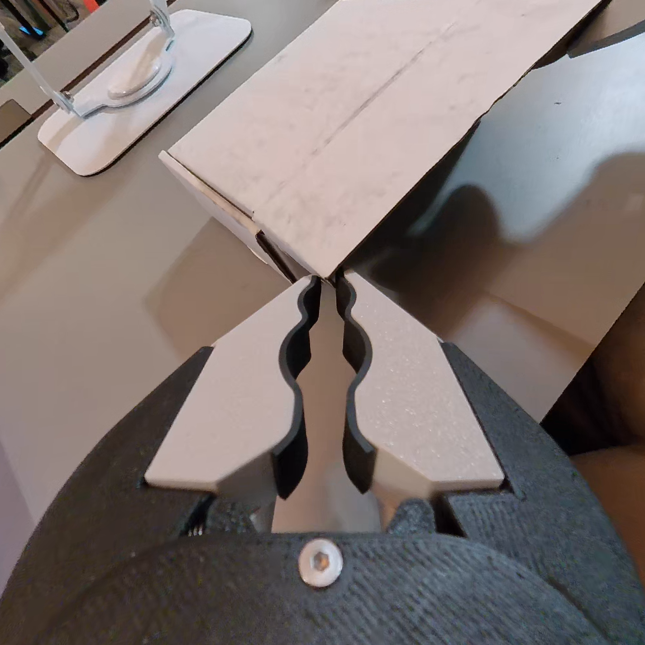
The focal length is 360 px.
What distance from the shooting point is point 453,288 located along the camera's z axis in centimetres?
17.7

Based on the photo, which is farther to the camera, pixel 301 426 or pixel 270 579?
pixel 301 426

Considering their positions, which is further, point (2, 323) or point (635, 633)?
point (2, 323)

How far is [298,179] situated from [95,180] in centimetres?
27.4

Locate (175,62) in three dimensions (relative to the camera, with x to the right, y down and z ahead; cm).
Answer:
(-15.1, -26.8, 37.0)

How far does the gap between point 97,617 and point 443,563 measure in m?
0.045

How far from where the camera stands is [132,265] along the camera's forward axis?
25.9cm

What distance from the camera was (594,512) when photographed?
2.37 inches

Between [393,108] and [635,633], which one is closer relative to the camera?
[635,633]

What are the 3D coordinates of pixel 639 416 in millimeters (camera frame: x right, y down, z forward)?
(186, 55, 214)

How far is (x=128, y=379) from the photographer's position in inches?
8.51

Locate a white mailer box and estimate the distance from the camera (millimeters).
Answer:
(343, 124), 150 millimeters

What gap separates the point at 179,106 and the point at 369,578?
39.7 centimetres

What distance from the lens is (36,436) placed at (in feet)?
0.719

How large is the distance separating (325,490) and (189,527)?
0.107m

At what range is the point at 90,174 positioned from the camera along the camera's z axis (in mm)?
327

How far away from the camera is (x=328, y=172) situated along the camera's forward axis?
0.141 meters

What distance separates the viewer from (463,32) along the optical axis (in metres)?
0.148
